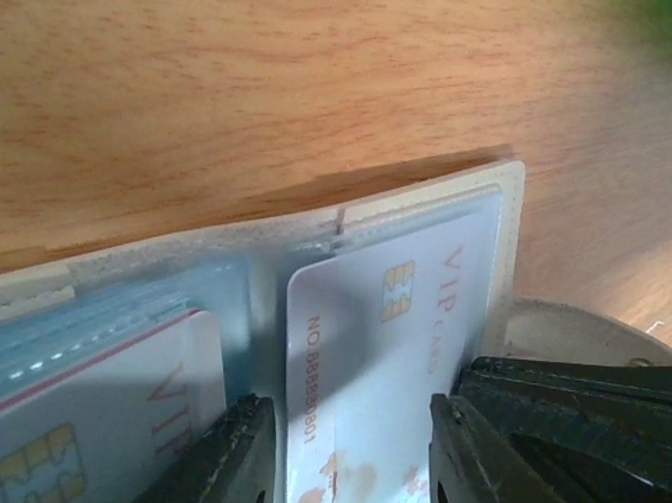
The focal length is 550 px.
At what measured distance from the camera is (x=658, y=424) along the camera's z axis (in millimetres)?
109

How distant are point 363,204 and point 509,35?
5.3cm

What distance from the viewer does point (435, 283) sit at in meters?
0.116

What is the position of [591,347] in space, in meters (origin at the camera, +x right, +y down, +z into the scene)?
(0.067, 0.025, 0.142)

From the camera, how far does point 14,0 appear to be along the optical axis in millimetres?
61

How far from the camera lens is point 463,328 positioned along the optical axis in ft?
0.425

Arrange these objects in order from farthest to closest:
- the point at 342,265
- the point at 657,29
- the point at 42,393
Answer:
the point at 657,29
the point at 342,265
the point at 42,393

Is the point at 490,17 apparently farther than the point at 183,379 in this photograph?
Yes

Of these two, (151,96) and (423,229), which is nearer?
(151,96)

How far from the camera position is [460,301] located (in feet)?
0.411

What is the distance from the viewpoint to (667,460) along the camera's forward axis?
4.04 inches

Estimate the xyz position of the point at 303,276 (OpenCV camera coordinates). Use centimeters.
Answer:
(-0.5, 0.4, 8.9)

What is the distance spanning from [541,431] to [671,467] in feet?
0.085

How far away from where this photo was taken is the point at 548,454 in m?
0.138

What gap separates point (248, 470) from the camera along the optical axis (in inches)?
3.24

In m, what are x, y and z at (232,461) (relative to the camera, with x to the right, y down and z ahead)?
(-0.014, 0.028, 0.075)

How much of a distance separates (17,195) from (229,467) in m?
0.044

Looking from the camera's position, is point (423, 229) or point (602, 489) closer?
point (423, 229)

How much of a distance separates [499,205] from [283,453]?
7.1 centimetres

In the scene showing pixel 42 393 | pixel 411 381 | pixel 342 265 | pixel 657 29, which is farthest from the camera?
pixel 657 29

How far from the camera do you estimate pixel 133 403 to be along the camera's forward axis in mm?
74

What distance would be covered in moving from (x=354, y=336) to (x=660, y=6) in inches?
5.45
